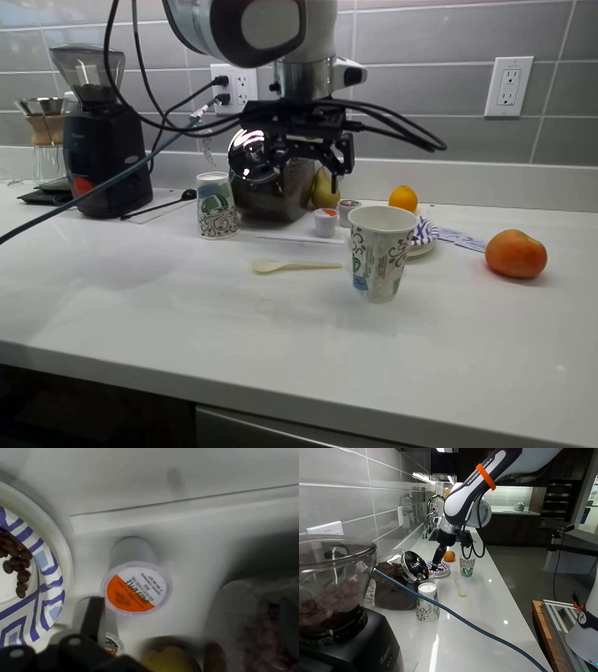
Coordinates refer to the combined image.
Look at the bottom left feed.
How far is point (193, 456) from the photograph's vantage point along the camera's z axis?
8.62 inches

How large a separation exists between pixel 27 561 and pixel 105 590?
0.233 ft

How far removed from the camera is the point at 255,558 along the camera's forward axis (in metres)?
0.275

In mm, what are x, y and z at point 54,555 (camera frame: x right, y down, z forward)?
(-63, -3, 213)

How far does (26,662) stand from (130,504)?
15.4 cm

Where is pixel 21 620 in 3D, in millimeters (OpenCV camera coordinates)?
(-104, 50, 258)

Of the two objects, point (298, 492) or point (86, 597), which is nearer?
point (298, 492)

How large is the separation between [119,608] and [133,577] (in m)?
0.030

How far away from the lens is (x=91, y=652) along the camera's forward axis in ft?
0.351

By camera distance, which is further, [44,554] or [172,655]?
[172,655]

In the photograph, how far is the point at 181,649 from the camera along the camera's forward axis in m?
0.314

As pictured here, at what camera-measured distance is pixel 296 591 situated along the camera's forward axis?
210 mm

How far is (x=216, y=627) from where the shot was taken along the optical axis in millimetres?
271

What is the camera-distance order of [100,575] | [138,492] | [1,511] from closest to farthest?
1. [1,511]
2. [138,492]
3. [100,575]

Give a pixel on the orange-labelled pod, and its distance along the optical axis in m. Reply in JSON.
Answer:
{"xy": [137, 588], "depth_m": 0.221}

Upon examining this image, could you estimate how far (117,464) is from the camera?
0.708 feet

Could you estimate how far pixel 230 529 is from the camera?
0.256m
